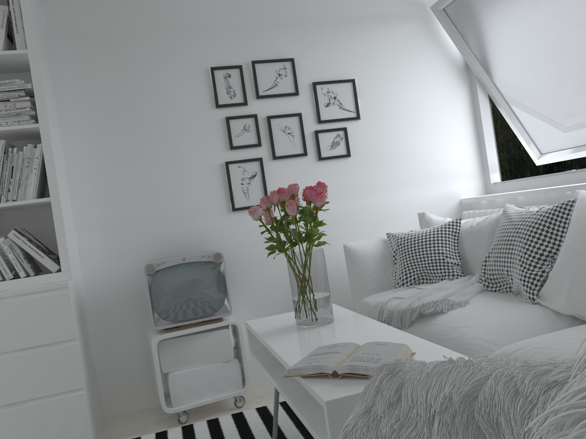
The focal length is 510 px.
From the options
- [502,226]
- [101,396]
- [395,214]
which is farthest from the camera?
[395,214]

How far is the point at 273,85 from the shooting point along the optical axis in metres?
3.18

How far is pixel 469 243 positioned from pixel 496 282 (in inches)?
13.9

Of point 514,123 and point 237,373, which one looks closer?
point 237,373

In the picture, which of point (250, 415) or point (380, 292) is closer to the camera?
point (250, 415)

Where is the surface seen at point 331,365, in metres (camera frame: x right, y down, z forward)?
(0.11, 0.41, 1.42)

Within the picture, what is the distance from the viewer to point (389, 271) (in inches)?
118

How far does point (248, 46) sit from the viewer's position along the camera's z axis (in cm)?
316

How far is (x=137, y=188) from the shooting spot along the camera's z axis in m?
2.96

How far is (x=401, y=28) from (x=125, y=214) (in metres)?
2.18

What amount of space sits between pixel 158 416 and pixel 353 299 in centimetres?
127

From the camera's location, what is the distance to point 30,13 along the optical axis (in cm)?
256

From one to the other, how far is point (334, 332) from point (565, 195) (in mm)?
1610

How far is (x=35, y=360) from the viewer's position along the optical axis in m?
2.40

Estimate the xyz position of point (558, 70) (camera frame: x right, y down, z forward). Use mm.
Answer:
(1549, -870, 2963)

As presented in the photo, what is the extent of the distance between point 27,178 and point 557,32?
294 cm

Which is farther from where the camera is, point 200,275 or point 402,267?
point 402,267

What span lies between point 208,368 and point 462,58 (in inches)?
105

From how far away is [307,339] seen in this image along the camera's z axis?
1888mm

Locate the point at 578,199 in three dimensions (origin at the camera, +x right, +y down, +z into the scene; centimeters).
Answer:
(123, -9, 219)

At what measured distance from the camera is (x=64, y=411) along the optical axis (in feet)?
7.95

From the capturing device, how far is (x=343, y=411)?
126cm

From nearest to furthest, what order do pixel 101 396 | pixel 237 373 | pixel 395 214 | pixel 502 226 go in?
pixel 502 226 → pixel 237 373 → pixel 101 396 → pixel 395 214
